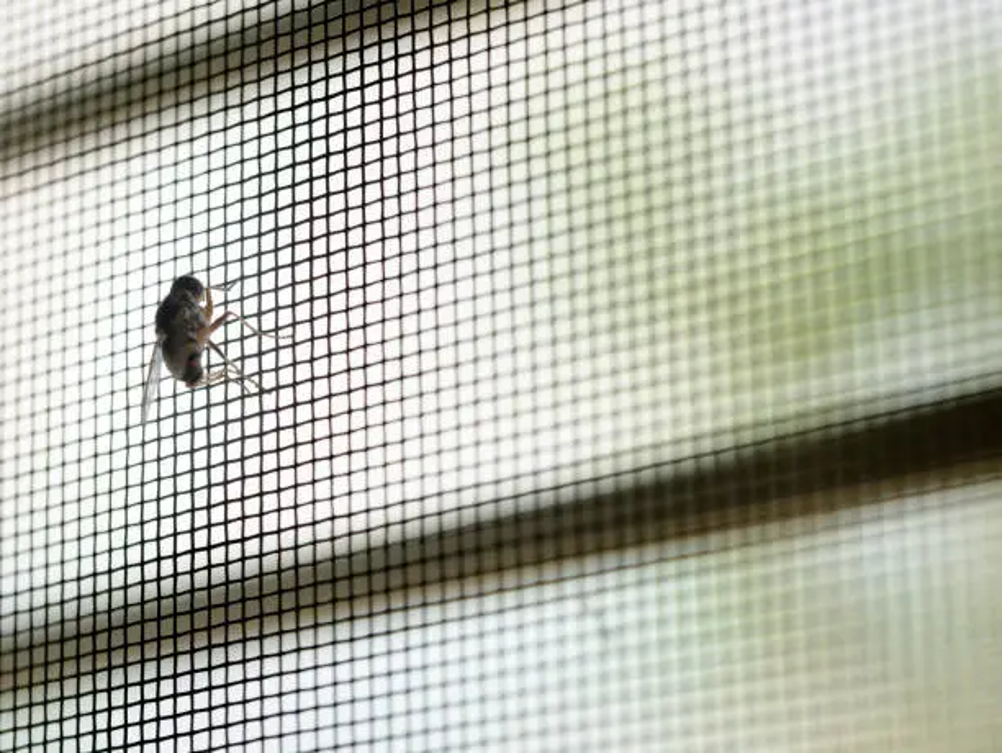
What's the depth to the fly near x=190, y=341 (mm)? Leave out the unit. 174
